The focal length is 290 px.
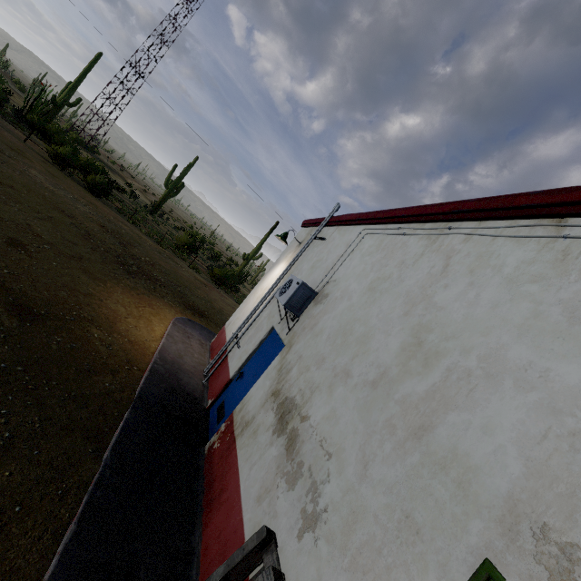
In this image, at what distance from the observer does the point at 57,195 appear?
39.6 feet

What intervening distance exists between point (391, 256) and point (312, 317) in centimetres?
156

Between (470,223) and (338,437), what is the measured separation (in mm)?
2630

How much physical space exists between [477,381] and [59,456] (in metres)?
4.16

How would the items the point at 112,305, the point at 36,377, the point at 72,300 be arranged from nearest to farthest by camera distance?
the point at 36,377 → the point at 72,300 → the point at 112,305

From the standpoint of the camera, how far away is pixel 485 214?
299cm

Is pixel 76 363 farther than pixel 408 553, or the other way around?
pixel 76 363

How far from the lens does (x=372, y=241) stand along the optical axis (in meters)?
4.76

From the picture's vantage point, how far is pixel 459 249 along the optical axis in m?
3.05

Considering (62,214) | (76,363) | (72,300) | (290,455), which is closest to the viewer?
(290,455)

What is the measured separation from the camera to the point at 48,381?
395 cm

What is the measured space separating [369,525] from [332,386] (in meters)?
1.37

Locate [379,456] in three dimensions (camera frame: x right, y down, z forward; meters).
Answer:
(0.71, 1.31, 2.29)

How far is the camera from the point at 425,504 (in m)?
1.84

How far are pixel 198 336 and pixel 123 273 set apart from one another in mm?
3223

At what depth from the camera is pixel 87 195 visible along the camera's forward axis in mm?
17938

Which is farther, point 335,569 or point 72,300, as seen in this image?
point 72,300

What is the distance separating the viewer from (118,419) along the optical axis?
165 inches

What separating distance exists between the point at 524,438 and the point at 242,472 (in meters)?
3.07

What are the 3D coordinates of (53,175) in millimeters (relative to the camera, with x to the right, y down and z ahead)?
(-13101, -6337, 16031)

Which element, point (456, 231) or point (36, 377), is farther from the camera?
point (36, 377)

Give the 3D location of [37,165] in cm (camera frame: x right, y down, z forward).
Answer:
(-1338, -661, 1538)

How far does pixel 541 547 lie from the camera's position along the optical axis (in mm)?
1362
